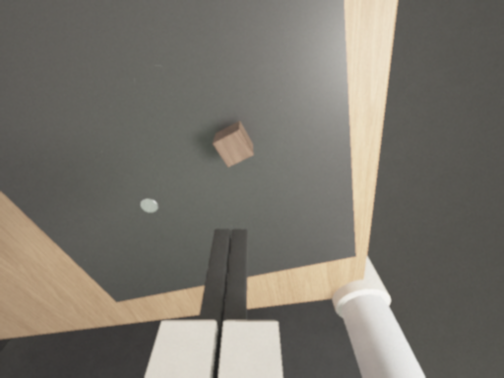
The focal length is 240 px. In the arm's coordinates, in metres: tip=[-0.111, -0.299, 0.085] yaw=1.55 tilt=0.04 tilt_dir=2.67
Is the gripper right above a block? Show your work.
Block: pixel (233, 144)
Spot straight below the gripper: (238, 154)
Error right in the image ≈ -0.003 m
Error up in the image ≈ 0.010 m
Image right, in the arm's axes = (cos(yaw), sin(yaw)) = (cos(1.55), sin(1.55)) = (0.021, 1.000)
Image up, in the arm's axes = (-sin(yaw), cos(yaw)) = (-1.000, 0.021)
Move = error right × image right + error up × image up = -0.003 × (0.021, 1.000) + 0.010 × (-1.000, 0.021) = (-0.010, -0.003) m
Goal = tip + move = (-0.111, -0.299) + (-0.010, -0.003) = (-0.121, -0.302) m
Distance to move = √((-0.010)² + (-0.003)²) = 0.010 m
Lined up (within 0.02 m)? 0.010 < 0.02, so yes
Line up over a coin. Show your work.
Coin: pixel (149, 205)
Spot straight below the gripper: (238, 154)
Error right in the image ≈ -0.112 m
Error up in the image ≈ -0.082 m
Image right, in the arm's axes = (cos(yaw), sin(yaw)) = (cos(1.55), sin(1.55)) = (0.021, 1.000)
Image up, in the arm's axes = (-sin(yaw), cos(yaw)) = (-1.000, 0.021)
Move = error right × image right + error up × image up = -0.112 × (0.021, 1.000) + (-0.082) × (-1.000, 0.021) = (0.080, -0.114) m
Goal = tip + move = (-0.111, -0.299) + (0.080, -0.114) = (-0.031, -0.413) m
Distance to move = √(0.080² + (-0.114)²) = 0.139 m
Lined up already (within 0.02 m)? 0.139 ≥ 0.02, so no
